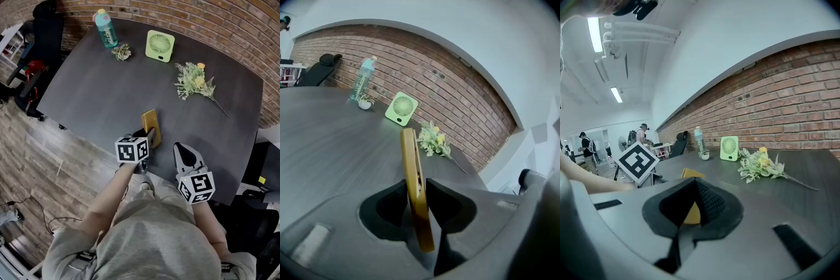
**Question:** Please determine how far apart the calculator located at <692, 173> and the spot at pixel <701, 113> are. Answer in m.
**Answer:** approx 0.96 meters

**Question:** Please determine how far apart the spot at pixel <635, 71> and the spot at pixel <656, 113> are. Answer in m.
**Answer:** approx 1.69 meters

**Question:** Please determine how far apart the spot at pixel <654, 71> and the spot at pixel <730, 66> are. Answer in m.
**Answer:** approx 2.80 meters

**Question:** Please determine how far apart the spot at pixel <636, 94> and the spot at pixel <767, 154> are. Answer in m.
**Answer:** approx 4.64 meters

